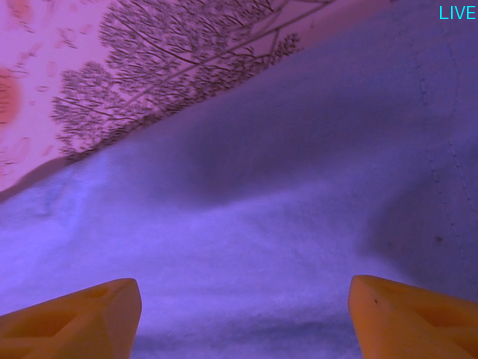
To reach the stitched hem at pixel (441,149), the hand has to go right.
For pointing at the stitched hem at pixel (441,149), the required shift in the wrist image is up.
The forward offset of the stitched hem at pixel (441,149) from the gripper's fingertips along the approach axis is 1.8 centimeters.
